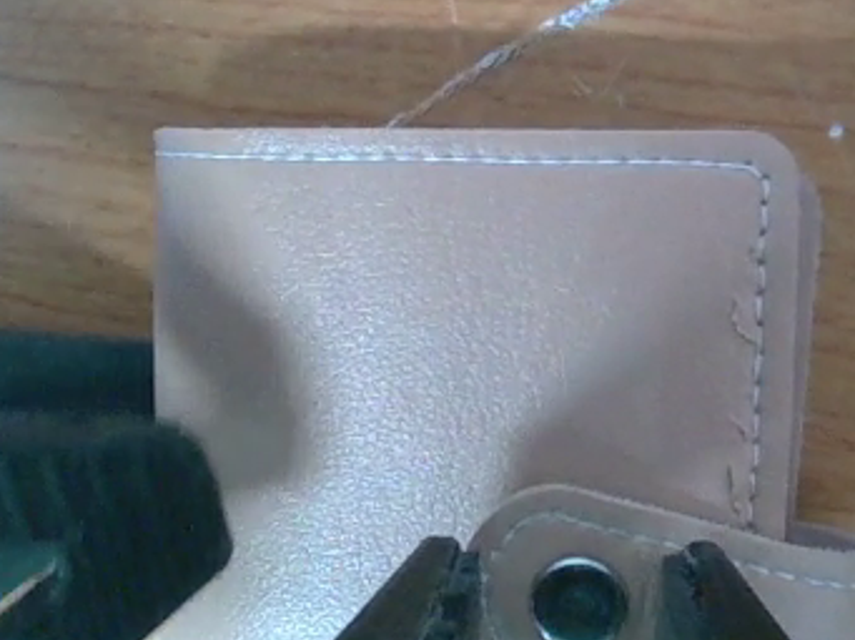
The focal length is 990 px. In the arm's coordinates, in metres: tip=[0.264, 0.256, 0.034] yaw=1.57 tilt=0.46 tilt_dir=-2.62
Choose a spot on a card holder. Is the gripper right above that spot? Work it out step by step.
Card holder: at (522, 345)
Spot straight below the gripper: (582, 574)
Gap right in the picture ≈ -0.006 m
Gap up in the picture ≈ 0.022 m
Picture right, in the arm's axes = (cos(yaw), sin(yaw)) = (cos(1.57), sin(1.57)) = (0.001, 1.000)
Picture up, in the arm's axes = (-sin(yaw), cos(yaw)) = (-1.000, 0.001)
Move = gap right × picture right + gap up × picture up = -0.006 × (0.001, 1.000) + 0.022 × (-1.000, 0.001) = (-0.022, -0.006) m
New position = tip + move = (0.264, 0.256) + (-0.022, -0.006) = (0.242, 0.250) m
Length of the move = √((-0.022)² + (-0.006)²) = 0.023 m
Lined up (within 0.02 m)? 0.023 ≥ 0.02, so no
